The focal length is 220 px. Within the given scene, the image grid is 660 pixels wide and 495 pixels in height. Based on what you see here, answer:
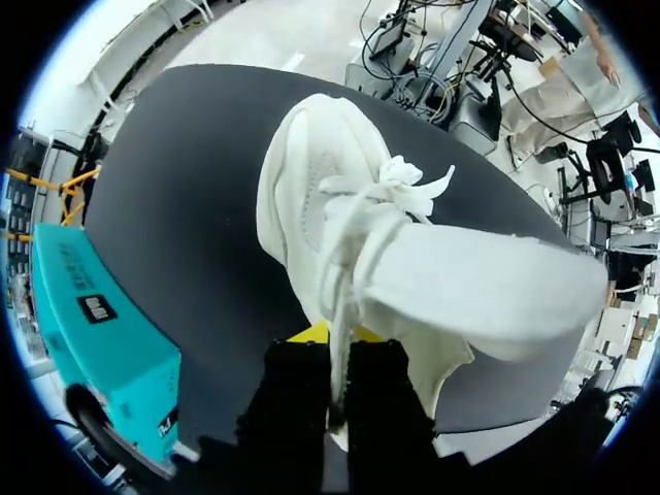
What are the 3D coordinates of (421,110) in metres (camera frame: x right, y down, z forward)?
(0.405, -0.628, 0.859)

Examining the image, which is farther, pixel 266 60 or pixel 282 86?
pixel 266 60

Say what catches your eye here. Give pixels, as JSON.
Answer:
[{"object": "white sneaker", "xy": [321, 197]}]

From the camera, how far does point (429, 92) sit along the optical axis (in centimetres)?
78.8

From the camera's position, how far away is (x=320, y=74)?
101.8cm

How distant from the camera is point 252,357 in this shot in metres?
0.21

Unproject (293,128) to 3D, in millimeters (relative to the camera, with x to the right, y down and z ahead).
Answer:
(-28, -72, 124)

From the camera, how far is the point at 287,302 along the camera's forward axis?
0.717 ft

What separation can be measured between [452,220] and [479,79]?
3.483 ft

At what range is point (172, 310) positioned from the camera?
21.4cm

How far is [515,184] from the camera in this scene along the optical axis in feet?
0.78

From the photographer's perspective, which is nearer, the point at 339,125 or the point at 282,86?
the point at 339,125

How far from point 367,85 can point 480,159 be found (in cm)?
77.2

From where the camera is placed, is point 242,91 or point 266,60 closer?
point 242,91

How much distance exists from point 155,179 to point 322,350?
1.063 feet

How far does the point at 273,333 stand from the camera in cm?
21.6

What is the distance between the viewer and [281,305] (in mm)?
218

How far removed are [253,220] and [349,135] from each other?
0.14 m
